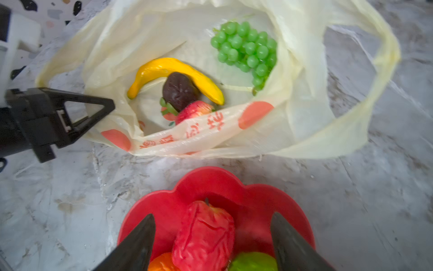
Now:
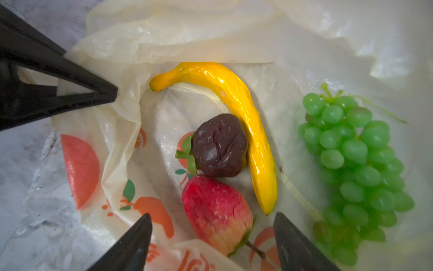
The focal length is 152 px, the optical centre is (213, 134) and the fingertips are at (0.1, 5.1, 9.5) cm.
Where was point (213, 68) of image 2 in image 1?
[153, 63]
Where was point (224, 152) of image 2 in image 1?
[178, 86]
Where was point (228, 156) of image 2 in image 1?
[181, 87]
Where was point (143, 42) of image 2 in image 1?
[111, 67]
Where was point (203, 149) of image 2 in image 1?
[170, 95]
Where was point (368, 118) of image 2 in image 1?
[234, 25]
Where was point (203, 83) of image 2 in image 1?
[154, 76]
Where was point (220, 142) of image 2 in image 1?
[173, 84]
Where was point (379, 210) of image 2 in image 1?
[265, 57]
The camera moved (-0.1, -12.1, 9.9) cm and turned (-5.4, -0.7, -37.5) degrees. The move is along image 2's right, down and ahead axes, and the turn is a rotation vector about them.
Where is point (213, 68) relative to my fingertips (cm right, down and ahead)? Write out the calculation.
In image 1: (153, 63)
Lens distortion: small
Corrected for the turn = (153, 63) rotated by (5.4, 0.7, 37.5) degrees = (215, 23)
Parallax in y = 23 - 68 = -45 px
Pixels from centre = 23 - 134 = -111 px
Depth = (focal length × move down - pixels from centre × move ahead) / parallax = (152 × (-12.1) - (-111) × 9.9) / (-45) = (-1839.2 - (-1098.9)) / (-45) = -740.3 / (-45) = 16.5 cm
Right of the camera ≈ 0.0 cm
Down from the camera ≈ -6.7 cm
Offset = (right, down, depth) - fingertips = (0.0, -6.7, 16.5) - (0.1, 5.1, 9.5) = (-0.1, -11.8, 7.0) cm
Is that point where the fingertips would close? no
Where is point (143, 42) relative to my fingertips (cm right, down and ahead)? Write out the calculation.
In image 1: (111, 67)
Lens distortion: small
Corrected for the turn = (111, 67) rotated by (5.4, 0.7, 37.5) degrees = (177, -1)
Parallax in y = -1 - 42 = -43 px
Pixels from centre = -1 - 134 = -135 px
Depth = (focal length × move down - pixels from centre × move ahead) / parallax = (152 × (-12.1) - (-135) × 9.9) / (-43) = (-1839.2 - (-1336.5)) / (-43) = -502.7 / (-43) = 11.7 cm
Right of the camera ≈ -5.3 cm
Down from the camera ≈ -6.7 cm
Offset = (right, down, depth) - fingertips = (-5.3, -6.7, 11.7) - (0.1, 5.1, 9.5) = (-5.4, -11.8, 2.2) cm
Is that point where the fingertips would close? no
